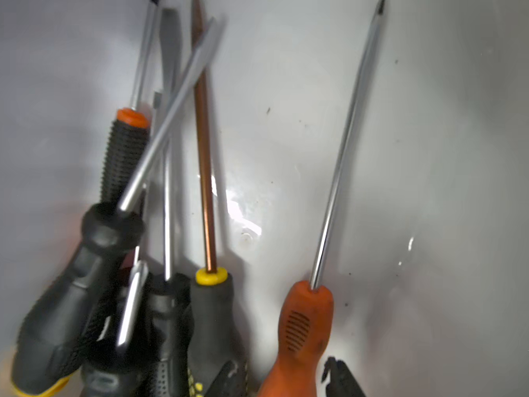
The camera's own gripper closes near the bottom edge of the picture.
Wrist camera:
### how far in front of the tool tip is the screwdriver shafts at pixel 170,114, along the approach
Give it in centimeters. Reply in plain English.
Counting only the direction the gripper points, the screwdriver shafts at pixel 170,114 is ahead of the jaw tips by 3.8 cm.

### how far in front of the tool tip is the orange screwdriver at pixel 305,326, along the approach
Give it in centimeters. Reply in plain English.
Counting only the direction the gripper points, the orange screwdriver at pixel 305,326 is ahead of the jaw tips by 1.7 cm.

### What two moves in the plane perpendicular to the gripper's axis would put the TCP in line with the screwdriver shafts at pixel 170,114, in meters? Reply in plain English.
Aligning the claw with the screwdriver shafts at pixel 170,114 in the tool frame takes 0.040 m left and 0.080 m up.

